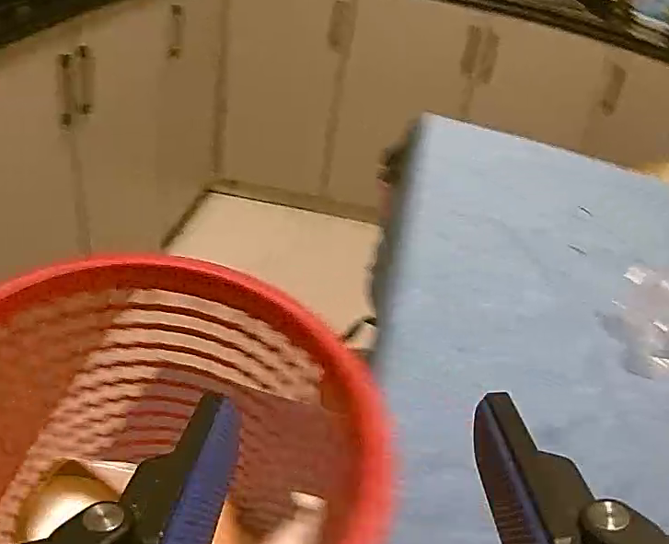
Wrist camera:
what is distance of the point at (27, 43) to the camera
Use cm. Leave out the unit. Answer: 70.9
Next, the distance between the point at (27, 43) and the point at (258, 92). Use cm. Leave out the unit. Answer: 94.6
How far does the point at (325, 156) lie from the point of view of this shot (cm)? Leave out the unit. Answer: 168.5
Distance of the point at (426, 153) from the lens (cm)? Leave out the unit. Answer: 55.9
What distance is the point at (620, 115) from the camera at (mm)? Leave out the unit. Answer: 1415
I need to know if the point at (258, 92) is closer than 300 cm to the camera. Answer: yes
